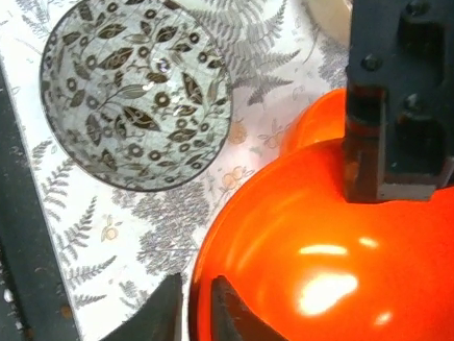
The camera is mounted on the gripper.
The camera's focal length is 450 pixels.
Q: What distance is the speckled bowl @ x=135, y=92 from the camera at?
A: 30.8 centimetres.
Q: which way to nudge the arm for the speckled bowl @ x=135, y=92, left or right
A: Left.
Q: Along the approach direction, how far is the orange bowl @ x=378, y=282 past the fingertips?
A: 1.5 centimetres.
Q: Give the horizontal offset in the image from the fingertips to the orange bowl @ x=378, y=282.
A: 7.2 centimetres to the right.
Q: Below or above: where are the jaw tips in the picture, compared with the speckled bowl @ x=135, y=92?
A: Below.
